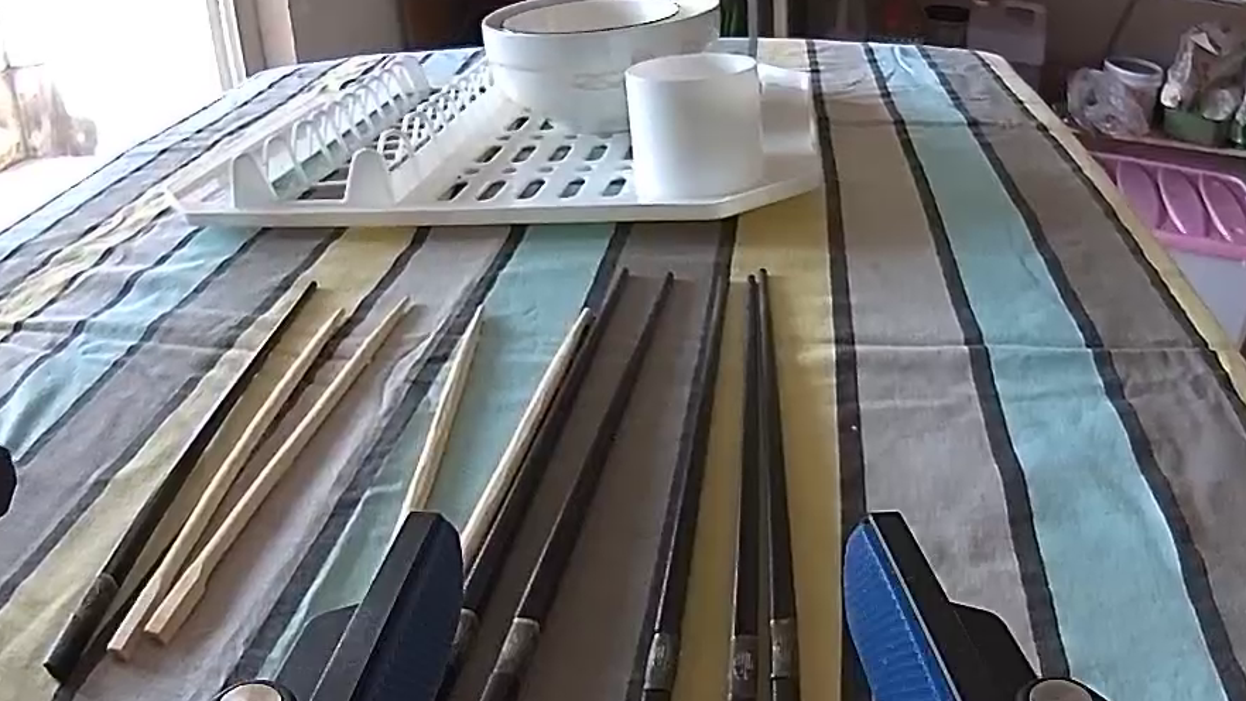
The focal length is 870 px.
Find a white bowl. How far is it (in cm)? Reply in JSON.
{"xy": [562, 52], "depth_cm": 48.6}
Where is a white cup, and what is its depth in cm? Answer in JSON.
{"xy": [695, 109], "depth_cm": 40.4}
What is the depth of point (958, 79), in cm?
64.8
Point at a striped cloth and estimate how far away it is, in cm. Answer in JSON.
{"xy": [1002, 365], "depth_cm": 30.5}
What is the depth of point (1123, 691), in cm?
17.8
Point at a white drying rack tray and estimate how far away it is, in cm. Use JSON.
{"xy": [538, 167], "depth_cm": 49.3}
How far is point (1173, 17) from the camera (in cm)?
148.0
